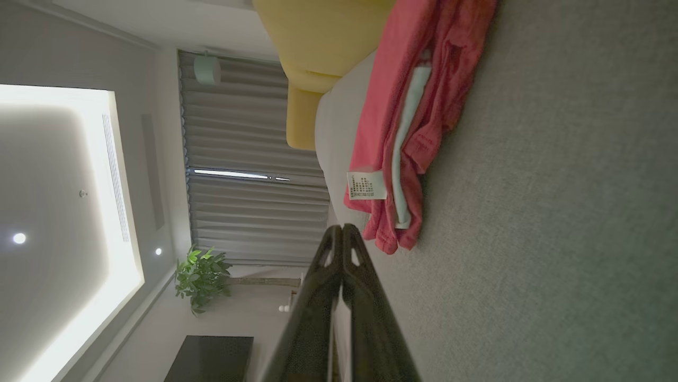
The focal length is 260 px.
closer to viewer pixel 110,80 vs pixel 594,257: pixel 594,257
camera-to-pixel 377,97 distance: 22cm
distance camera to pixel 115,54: 239cm
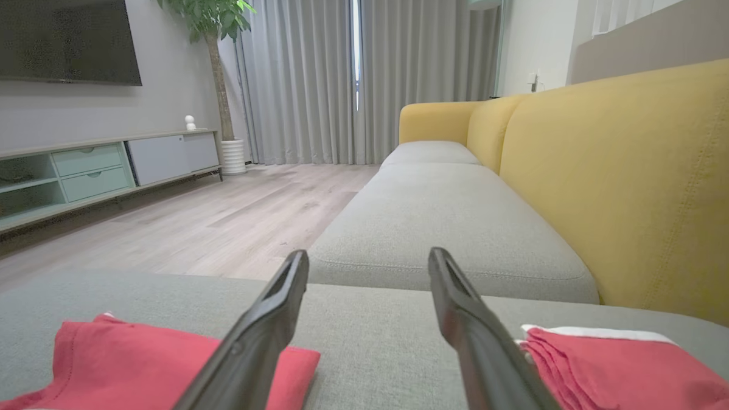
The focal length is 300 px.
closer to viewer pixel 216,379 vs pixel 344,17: pixel 216,379
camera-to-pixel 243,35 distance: 362cm
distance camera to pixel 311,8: 342cm
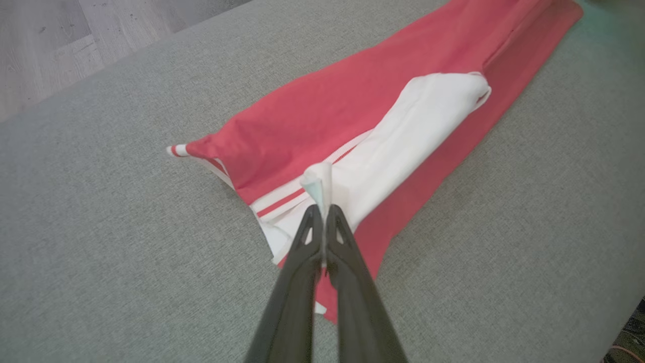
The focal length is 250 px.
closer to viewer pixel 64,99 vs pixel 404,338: pixel 404,338
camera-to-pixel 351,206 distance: 11cm
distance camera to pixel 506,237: 17cm
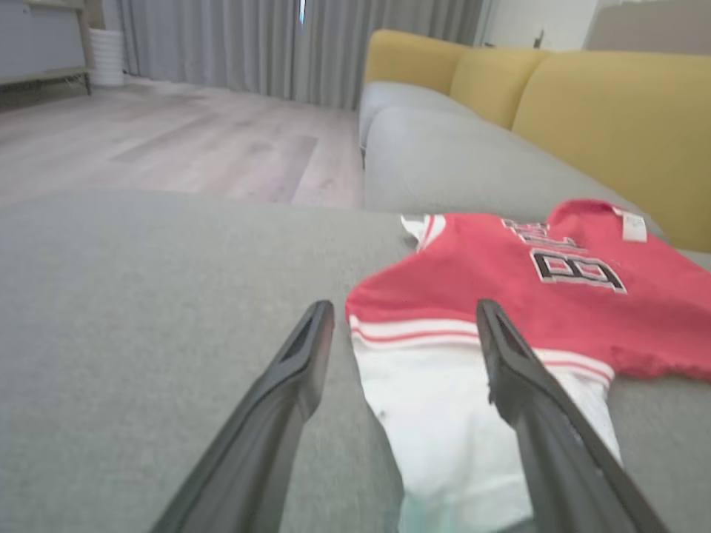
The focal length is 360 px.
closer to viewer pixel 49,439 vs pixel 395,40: pixel 49,439
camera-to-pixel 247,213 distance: 36cm
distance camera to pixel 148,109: 231cm
